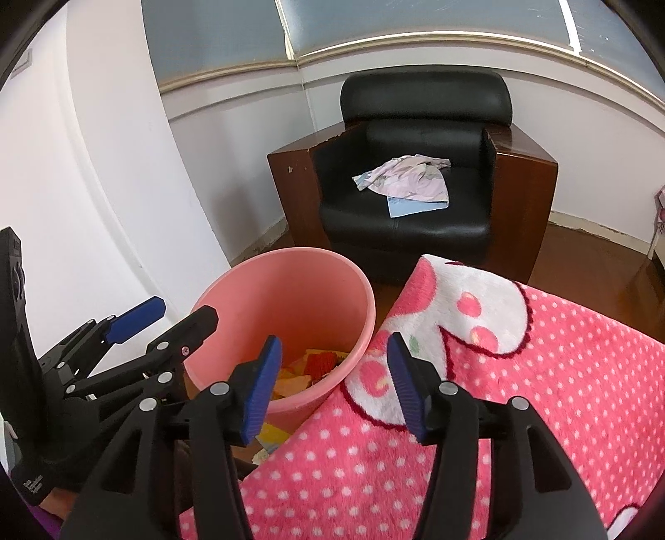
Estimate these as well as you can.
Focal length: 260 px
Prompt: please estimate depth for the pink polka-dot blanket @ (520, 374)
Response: I'd say 18.1 centimetres.

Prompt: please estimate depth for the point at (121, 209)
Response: I'd say 53.7 centimetres.

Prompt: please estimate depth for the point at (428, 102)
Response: I'd say 88.7 centimetres.

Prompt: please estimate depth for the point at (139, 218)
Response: I'd say 59.8 centimetres.

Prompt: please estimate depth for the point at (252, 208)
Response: I'd say 126.3 centimetres.

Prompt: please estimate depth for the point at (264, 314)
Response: I'd say 37.9 centimetres.

